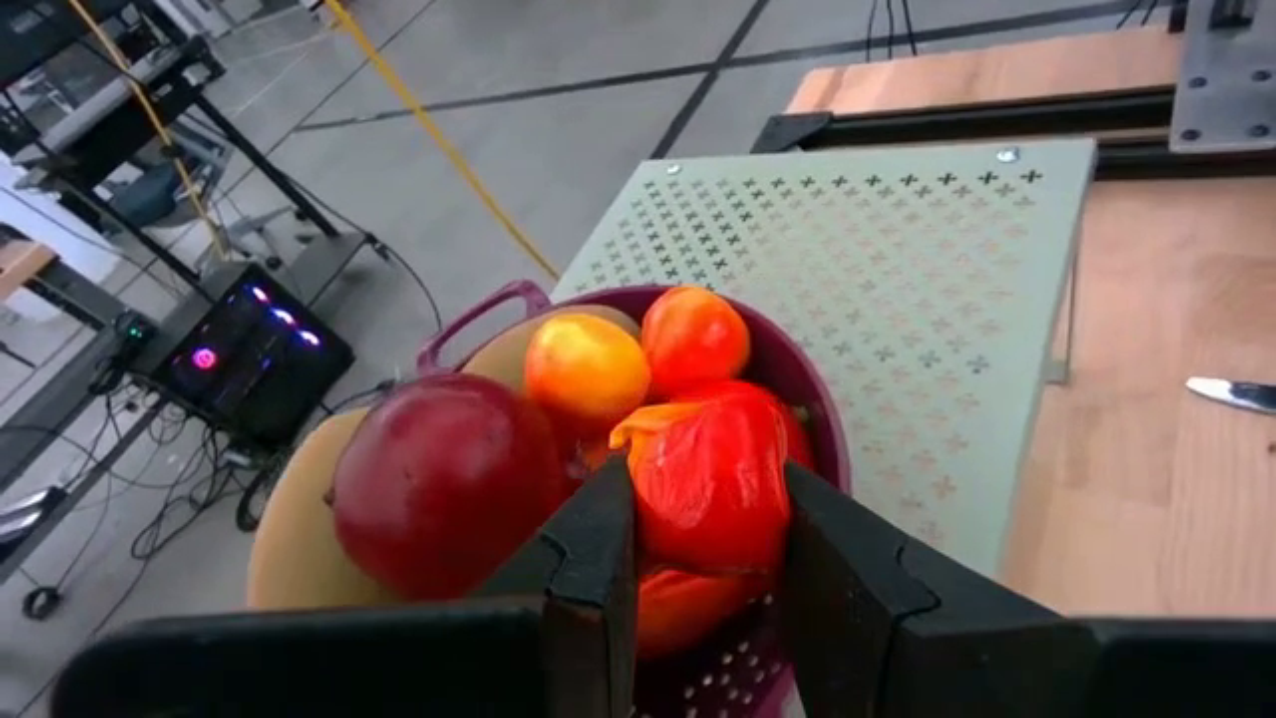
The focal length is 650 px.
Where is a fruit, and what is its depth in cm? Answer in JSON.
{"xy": [449, 479], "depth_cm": 11.9}
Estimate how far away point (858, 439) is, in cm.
21.6
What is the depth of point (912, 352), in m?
0.228
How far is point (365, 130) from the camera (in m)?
3.943
